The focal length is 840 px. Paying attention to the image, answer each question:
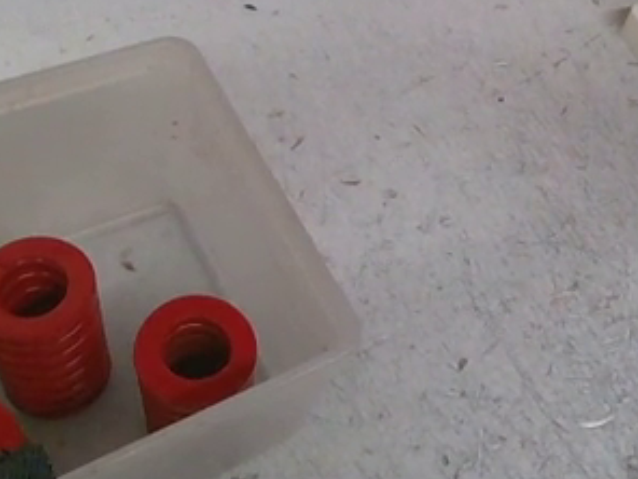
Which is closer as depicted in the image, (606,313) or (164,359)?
(164,359)

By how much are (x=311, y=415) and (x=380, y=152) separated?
0.106m

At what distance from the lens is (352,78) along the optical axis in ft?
1.097

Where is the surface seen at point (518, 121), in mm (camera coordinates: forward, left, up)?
(331, -80, 47)

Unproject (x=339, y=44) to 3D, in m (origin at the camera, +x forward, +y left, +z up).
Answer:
(0.343, -0.009, 0.080)

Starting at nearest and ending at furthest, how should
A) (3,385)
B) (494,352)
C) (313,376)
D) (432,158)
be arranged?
1. (313,376)
2. (3,385)
3. (494,352)
4. (432,158)

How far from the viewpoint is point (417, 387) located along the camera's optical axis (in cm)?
26.8

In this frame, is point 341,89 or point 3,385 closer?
point 3,385

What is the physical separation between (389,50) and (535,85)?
0.063 m

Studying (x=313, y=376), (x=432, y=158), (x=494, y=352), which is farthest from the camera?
(x=432, y=158)

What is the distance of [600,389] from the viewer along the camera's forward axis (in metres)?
0.273

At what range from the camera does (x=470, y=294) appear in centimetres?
28.7

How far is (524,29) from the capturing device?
35.9 centimetres

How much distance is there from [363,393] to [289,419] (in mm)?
32

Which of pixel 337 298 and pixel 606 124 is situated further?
pixel 606 124

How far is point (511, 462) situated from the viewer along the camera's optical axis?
0.257m

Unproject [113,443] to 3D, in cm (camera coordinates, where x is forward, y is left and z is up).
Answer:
(25.0, 5.8, -5.8)

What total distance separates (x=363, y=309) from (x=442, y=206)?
0.053m

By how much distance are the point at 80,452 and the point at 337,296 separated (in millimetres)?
94

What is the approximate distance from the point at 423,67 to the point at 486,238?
83 mm

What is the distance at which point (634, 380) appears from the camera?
275 millimetres

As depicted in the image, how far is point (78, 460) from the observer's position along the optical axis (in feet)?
0.811

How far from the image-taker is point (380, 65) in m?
0.339
